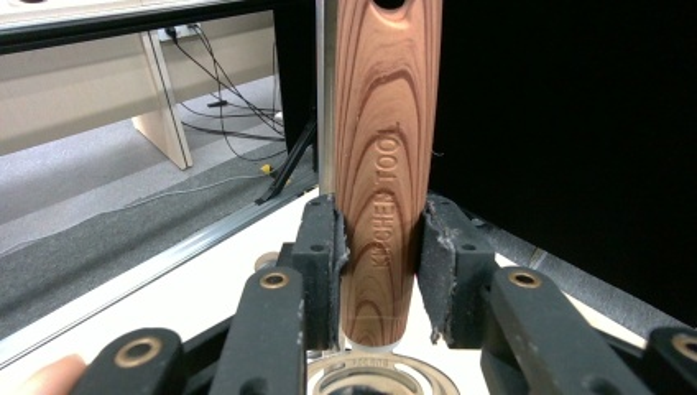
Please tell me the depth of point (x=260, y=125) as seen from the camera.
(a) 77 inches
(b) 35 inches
a
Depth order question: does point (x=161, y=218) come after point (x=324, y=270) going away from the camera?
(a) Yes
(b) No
a
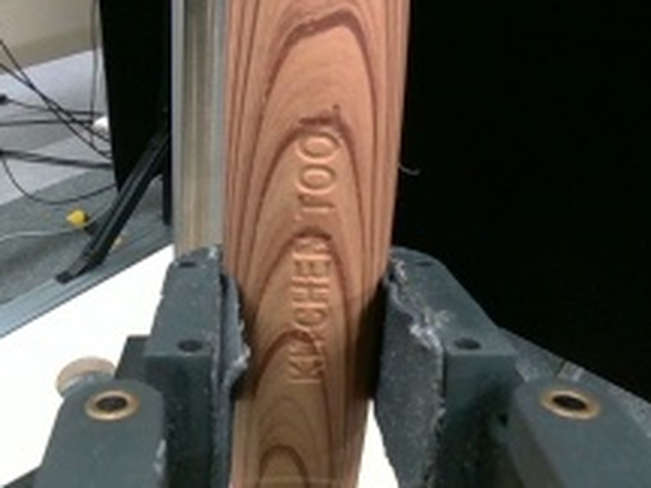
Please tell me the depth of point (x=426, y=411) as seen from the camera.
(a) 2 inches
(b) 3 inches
b
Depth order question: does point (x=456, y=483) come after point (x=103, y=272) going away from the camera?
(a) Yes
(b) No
b
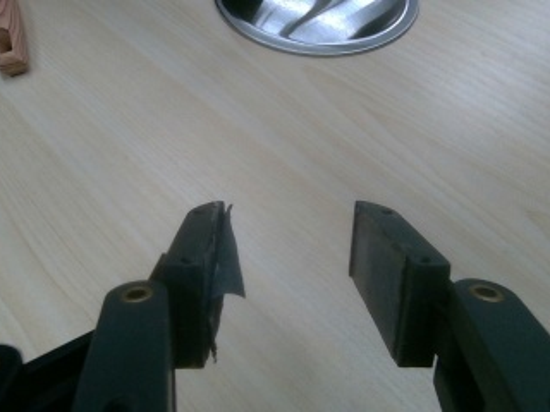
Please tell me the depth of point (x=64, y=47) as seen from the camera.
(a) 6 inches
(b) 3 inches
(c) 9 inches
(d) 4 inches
c
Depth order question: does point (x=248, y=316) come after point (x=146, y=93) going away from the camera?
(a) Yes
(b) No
b
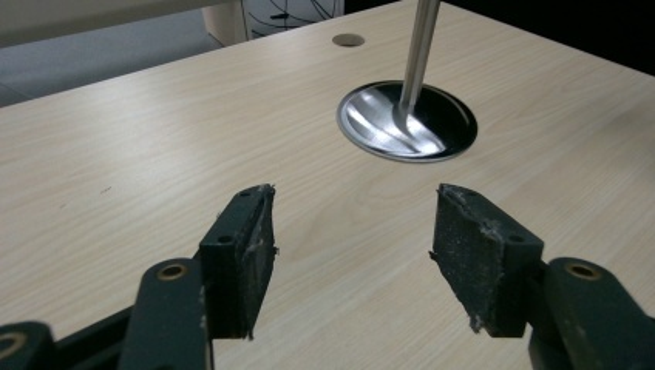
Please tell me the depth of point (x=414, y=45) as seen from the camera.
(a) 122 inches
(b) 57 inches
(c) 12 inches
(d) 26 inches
c
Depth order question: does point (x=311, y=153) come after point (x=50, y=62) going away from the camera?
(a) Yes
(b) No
b
